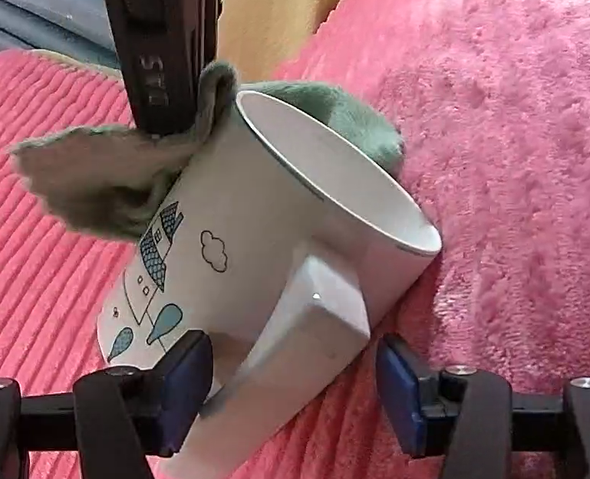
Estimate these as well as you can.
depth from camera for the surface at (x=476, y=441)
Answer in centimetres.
7.8
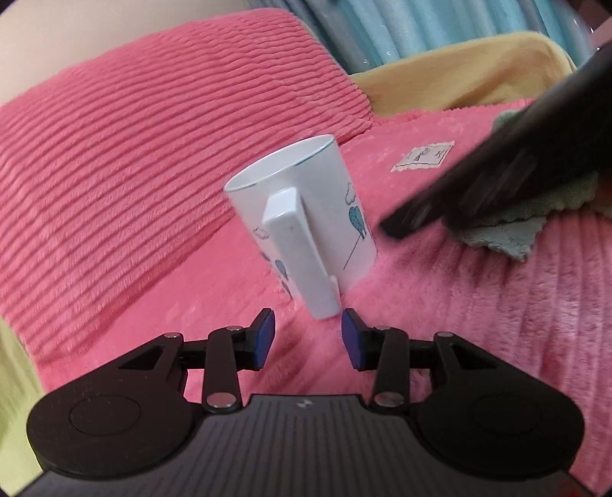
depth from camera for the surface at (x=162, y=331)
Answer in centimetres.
24.6
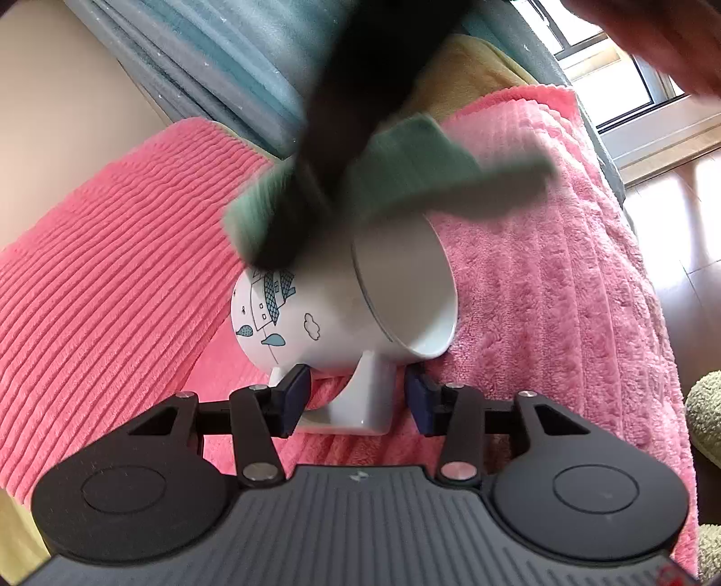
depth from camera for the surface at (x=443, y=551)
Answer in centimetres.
4.1
